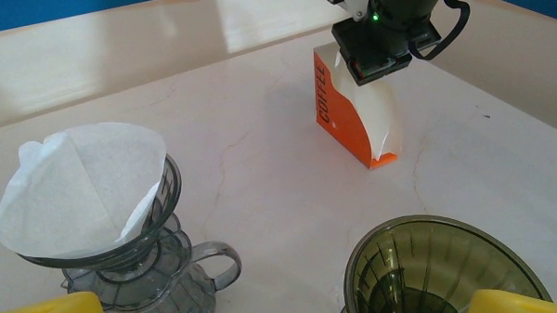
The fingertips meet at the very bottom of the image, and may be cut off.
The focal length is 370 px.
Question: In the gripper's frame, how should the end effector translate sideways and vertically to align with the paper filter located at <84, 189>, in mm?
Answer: left 139 mm; down 48 mm

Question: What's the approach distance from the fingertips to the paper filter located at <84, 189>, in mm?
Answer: 154 mm

